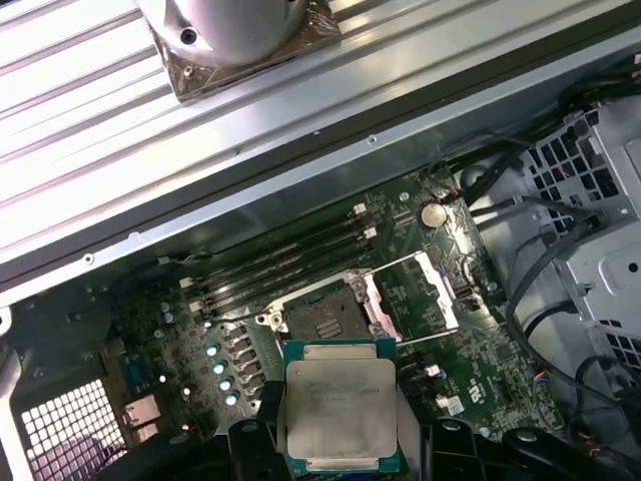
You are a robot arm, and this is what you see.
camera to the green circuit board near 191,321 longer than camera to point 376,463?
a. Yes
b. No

a.

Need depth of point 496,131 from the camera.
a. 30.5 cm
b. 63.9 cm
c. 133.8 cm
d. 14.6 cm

a.

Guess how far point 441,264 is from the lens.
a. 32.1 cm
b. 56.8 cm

a.

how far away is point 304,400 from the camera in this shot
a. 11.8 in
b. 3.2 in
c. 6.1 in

c.

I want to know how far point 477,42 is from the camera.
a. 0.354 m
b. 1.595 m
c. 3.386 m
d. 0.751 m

a.

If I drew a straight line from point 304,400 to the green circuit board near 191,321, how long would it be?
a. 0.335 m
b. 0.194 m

b.

